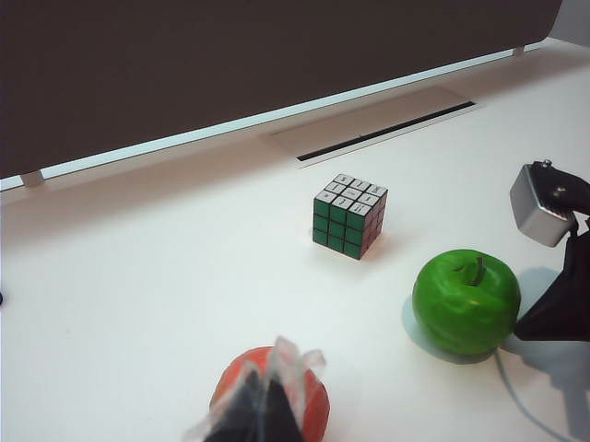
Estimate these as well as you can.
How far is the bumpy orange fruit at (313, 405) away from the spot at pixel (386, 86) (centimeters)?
69.0 centimeters

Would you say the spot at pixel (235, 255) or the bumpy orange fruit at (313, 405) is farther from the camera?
I'd go with the spot at pixel (235, 255).

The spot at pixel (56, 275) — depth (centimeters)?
Estimated at 41.1 centimeters.

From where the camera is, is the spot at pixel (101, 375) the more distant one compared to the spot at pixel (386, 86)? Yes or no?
no

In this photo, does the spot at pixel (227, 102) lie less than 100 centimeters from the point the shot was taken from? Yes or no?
yes

